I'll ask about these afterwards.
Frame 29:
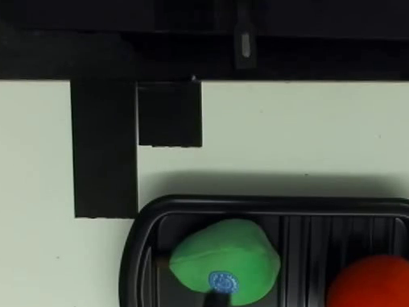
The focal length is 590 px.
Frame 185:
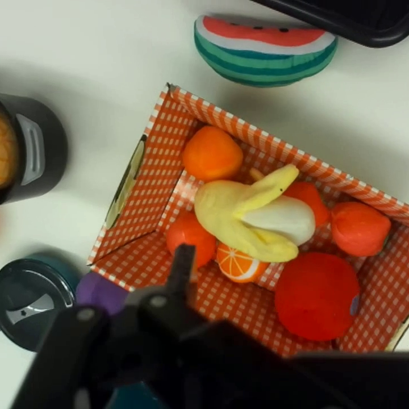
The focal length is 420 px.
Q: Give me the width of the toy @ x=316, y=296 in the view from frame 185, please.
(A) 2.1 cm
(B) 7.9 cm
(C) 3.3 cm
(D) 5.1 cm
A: B
